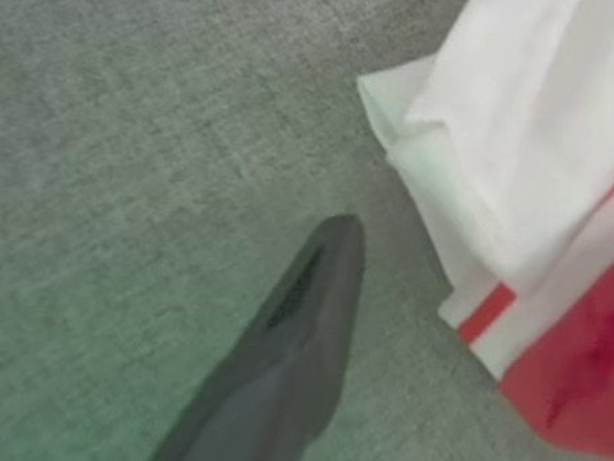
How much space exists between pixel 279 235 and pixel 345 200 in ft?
0.04

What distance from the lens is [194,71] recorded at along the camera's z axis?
0.13 meters

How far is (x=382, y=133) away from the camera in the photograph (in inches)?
5.04

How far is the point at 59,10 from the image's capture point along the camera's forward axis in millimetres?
125

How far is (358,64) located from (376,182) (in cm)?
2.3

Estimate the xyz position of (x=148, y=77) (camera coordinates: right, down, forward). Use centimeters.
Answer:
(-2.7, -2.7, 12.7)

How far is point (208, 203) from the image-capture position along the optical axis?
128 mm

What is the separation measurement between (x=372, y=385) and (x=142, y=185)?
0.05m

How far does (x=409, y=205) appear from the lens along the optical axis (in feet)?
0.43

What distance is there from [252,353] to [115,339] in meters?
0.05

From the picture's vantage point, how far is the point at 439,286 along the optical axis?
0.13 metres

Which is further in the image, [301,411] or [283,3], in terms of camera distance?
[283,3]

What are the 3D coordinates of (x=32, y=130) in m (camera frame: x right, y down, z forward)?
(-0.044, -0.017, 0.126)

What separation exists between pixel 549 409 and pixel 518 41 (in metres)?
0.07

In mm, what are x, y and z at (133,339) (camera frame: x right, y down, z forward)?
(-28, 17, 128)

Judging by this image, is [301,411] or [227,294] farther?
[227,294]

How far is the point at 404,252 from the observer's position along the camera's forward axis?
0.432ft

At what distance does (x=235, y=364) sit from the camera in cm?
8.5

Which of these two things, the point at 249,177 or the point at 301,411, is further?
the point at 249,177

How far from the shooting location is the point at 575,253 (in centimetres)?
11.5
